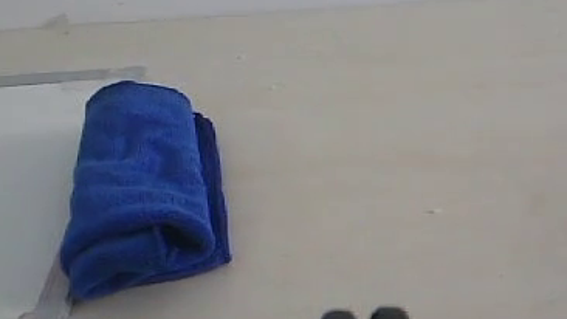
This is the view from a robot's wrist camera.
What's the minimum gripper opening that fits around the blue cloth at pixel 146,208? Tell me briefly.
I'd say 86 mm.
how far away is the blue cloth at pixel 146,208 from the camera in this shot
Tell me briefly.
Maybe 384 mm.
